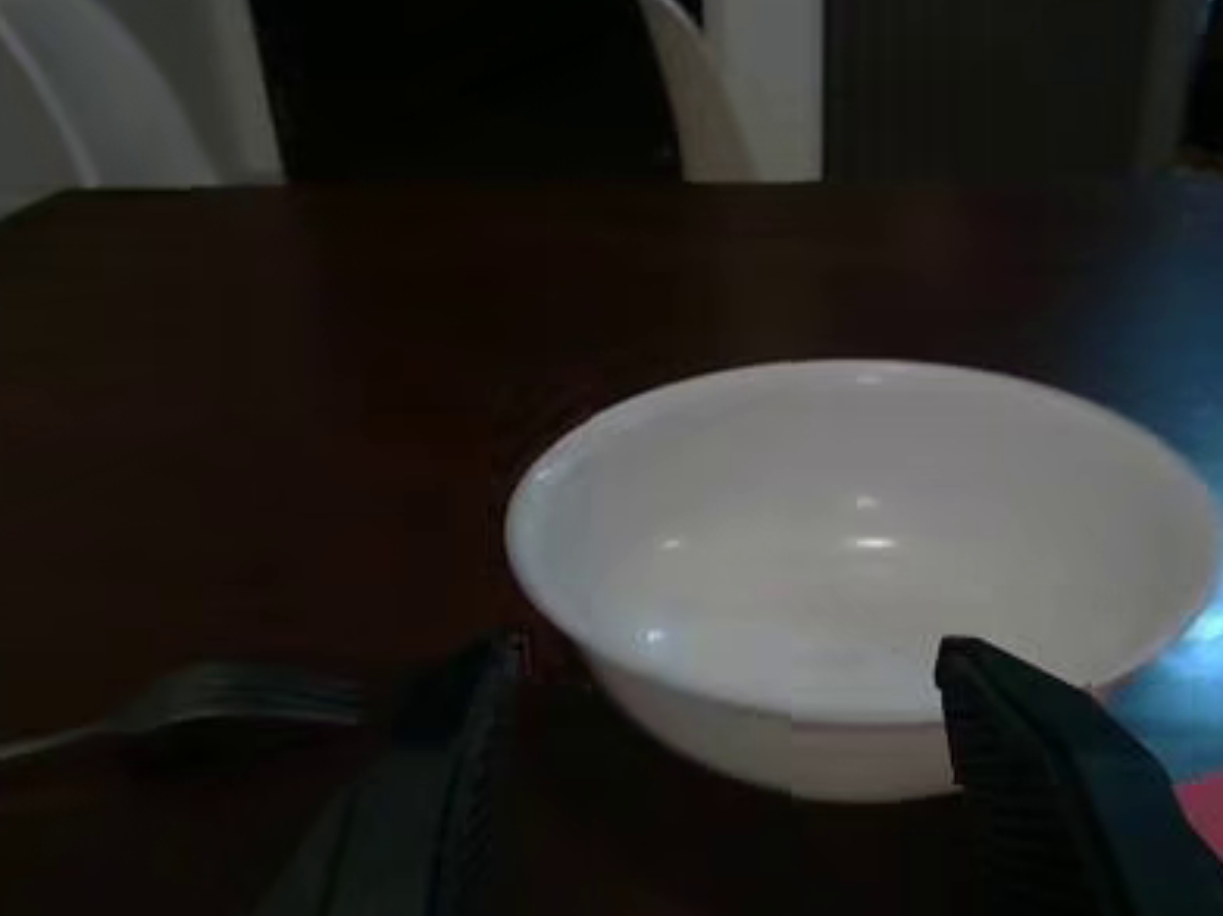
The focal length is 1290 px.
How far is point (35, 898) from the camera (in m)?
0.25
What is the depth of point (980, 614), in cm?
29.3
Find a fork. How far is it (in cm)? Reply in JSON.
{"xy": [204, 692], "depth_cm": 29.4}
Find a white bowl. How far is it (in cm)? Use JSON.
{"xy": [761, 542], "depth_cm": 32.2}
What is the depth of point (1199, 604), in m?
0.23
